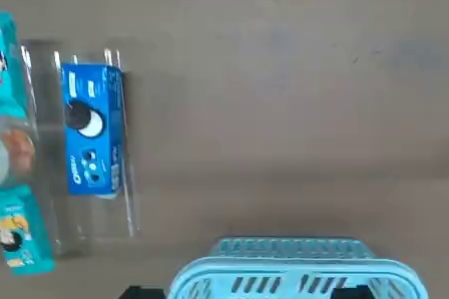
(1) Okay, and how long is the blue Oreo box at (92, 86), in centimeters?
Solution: 17.4 cm
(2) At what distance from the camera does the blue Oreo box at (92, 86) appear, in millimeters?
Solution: 509 mm
